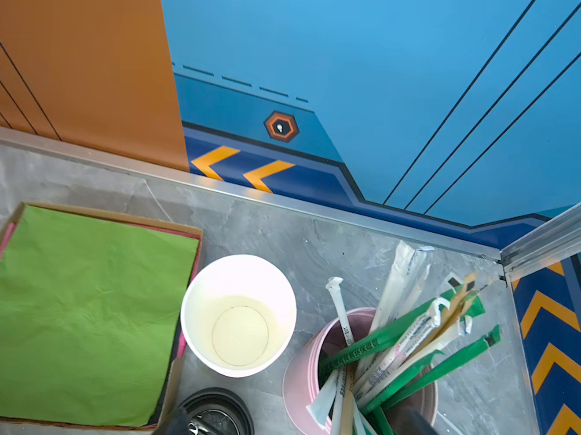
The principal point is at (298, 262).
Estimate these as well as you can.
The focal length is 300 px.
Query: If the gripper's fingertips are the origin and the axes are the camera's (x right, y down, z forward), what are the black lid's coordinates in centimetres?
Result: (-7.8, 9.5, 20.2)
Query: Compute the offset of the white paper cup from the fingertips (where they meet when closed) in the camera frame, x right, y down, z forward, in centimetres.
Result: (-6.2, 0.4, 24.2)
